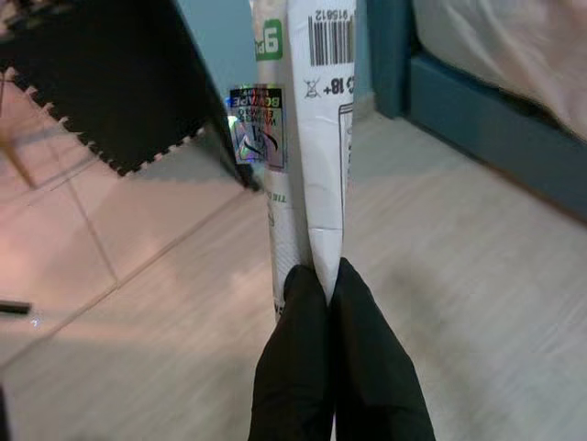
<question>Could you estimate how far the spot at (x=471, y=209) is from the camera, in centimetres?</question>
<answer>85.9 centimetres</answer>
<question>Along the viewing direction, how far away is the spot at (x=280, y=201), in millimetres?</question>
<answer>102 millimetres</answer>
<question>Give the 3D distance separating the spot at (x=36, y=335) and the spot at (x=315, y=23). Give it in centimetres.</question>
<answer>108.3 centimetres</answer>
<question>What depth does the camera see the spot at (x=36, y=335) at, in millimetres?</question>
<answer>895 millimetres</answer>
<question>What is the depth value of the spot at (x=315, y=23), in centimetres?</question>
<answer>7.6 centimetres</answer>
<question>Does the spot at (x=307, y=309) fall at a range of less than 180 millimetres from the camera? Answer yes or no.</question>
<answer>Yes</answer>
